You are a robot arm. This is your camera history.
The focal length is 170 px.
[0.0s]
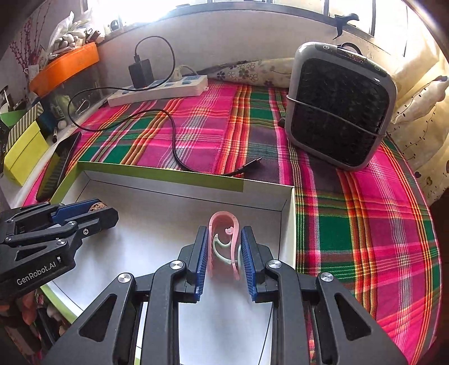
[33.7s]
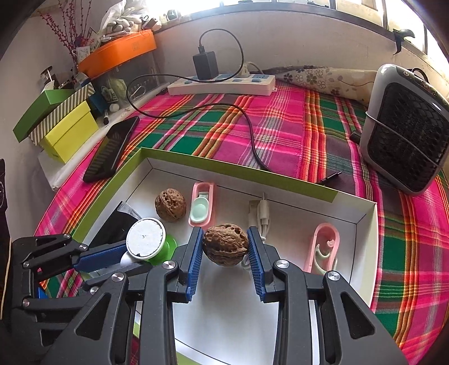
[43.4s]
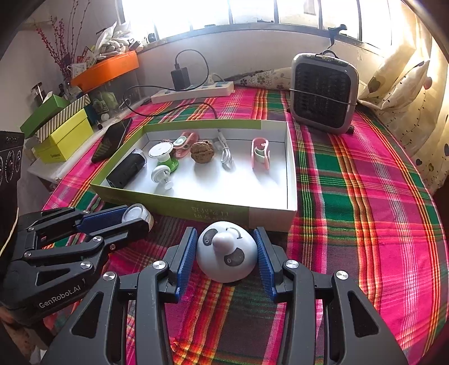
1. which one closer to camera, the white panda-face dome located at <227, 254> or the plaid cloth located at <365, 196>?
the white panda-face dome
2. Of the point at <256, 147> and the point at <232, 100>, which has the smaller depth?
the point at <256, 147>
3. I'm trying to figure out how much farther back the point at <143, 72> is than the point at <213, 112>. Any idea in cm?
17.9 cm
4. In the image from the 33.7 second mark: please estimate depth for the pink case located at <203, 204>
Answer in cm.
13.5 cm
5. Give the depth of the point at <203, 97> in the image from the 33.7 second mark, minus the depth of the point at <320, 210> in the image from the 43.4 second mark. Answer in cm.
17.6 cm
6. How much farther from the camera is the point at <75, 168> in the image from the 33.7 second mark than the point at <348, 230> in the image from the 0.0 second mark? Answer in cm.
14.0 cm
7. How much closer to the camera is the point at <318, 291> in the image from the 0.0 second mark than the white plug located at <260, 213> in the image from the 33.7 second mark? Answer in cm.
7.1 cm
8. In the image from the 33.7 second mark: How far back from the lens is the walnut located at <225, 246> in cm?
10.1 cm
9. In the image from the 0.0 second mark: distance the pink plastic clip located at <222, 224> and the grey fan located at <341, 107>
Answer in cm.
15.5 cm
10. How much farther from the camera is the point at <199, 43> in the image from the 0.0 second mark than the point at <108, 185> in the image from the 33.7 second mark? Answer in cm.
16.0 cm
